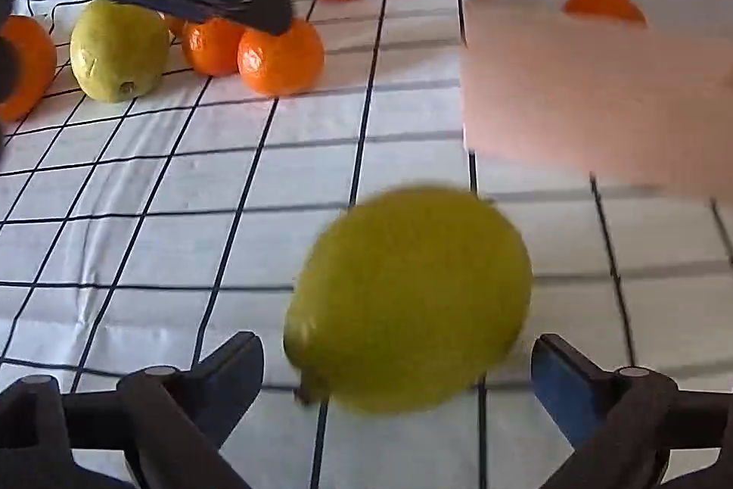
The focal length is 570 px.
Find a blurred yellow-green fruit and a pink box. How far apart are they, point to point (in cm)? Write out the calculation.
Blurred yellow-green fruit: pixel (412, 297), depth ≈ 11.7 cm
Pink box: pixel (692, 123), depth ≈ 17.7 cm
Difference in the image plane ≈ 11.2 cm
Depth difference = 17.7 − 11.7 = 6.0 cm
Total distance = √(difference in the image plane² + depth difference²) = √(11.2² + 6.0²) = 12.7 cm
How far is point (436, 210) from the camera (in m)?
0.124
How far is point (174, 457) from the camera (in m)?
0.064
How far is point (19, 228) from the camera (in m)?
0.244
